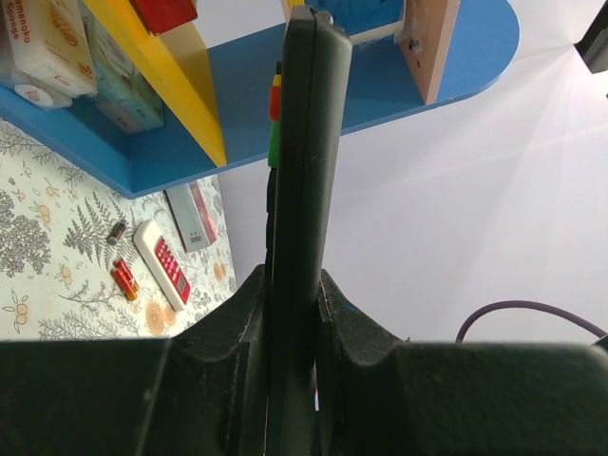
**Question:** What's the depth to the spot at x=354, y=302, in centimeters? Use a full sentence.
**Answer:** The distance between the lens and the spot at x=354, y=302 is 84.0 centimeters.

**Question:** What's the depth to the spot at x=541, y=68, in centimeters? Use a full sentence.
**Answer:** The distance between the lens and the spot at x=541, y=68 is 90.9 centimeters.

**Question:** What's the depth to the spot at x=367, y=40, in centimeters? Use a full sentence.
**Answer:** The distance between the lens and the spot at x=367, y=40 is 38.8 centimeters.

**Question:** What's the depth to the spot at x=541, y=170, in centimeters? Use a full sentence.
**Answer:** The distance between the lens and the spot at x=541, y=170 is 83.8 centimeters.

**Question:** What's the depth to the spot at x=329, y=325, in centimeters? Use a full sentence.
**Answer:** The distance between the lens and the spot at x=329, y=325 is 8.8 centimeters.

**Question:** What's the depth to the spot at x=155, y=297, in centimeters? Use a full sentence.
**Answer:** The distance between the lens and the spot at x=155, y=297 is 48.9 centimeters.

